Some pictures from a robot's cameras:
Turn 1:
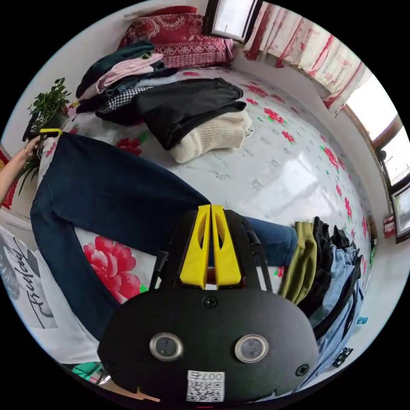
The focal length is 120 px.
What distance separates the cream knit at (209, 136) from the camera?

0.262m

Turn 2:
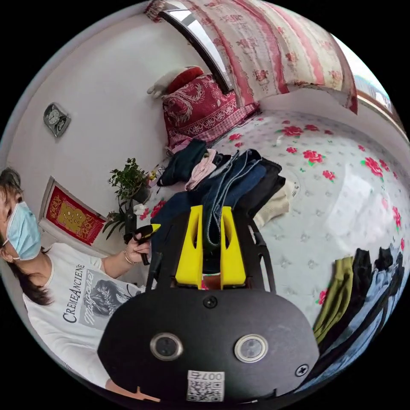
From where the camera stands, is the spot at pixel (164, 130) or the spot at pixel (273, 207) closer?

The spot at pixel (273, 207)

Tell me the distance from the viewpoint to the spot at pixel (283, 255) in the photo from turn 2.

0.362m

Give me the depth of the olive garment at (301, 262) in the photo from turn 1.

0.254m

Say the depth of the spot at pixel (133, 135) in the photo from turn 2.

0.984m

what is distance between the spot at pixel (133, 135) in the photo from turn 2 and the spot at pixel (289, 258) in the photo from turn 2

1.549m

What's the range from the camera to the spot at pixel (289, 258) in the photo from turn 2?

0.346m

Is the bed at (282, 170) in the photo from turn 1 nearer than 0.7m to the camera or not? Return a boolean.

True

